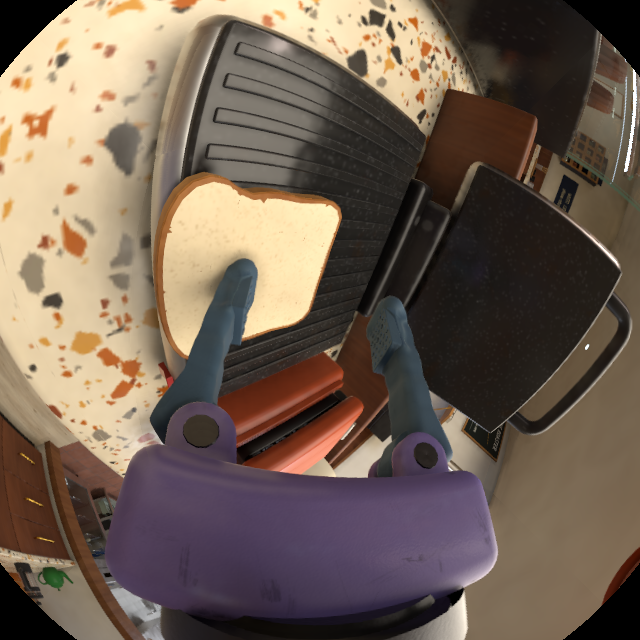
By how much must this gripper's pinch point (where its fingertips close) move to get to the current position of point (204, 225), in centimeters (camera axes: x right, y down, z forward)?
(-4.9, -3.1, -4.2)

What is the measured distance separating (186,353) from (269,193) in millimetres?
103

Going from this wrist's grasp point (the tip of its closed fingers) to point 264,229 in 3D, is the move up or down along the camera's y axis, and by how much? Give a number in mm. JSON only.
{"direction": "up", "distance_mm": 36}

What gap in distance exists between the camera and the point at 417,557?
0.028 meters

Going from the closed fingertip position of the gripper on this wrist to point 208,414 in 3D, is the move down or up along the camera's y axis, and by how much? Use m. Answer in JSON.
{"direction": "down", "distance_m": 0.035}

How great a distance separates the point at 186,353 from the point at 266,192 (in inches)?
4.03

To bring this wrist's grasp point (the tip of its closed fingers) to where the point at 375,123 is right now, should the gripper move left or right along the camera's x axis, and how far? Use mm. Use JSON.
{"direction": "right", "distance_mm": 42}

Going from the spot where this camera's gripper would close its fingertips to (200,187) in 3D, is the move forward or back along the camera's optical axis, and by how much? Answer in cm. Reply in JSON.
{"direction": "back", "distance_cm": 5.4}

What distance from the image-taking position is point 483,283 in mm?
217

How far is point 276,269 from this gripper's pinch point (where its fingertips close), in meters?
0.032

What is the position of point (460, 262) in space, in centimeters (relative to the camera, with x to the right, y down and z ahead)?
(15.1, -6.2, 22.6)

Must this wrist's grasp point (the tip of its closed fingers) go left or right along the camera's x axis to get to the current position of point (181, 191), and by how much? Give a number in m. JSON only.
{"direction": "left", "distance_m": 0.054}

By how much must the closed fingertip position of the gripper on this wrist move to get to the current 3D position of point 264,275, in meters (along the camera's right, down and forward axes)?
(-0.031, -0.015, 0.003)

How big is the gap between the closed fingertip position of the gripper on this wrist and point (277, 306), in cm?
4.0

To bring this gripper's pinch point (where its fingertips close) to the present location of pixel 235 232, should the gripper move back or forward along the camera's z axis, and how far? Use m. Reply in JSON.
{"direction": "back", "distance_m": 0.028}

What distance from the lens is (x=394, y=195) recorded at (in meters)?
0.196

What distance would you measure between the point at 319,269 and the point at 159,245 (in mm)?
110

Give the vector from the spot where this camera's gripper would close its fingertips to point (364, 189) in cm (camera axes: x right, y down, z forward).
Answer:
(3.7, -9.2, 3.5)

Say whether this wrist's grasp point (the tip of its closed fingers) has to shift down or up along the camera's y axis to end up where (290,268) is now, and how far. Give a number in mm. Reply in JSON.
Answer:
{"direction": "up", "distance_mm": 22}

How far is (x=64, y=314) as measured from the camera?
10.6 cm
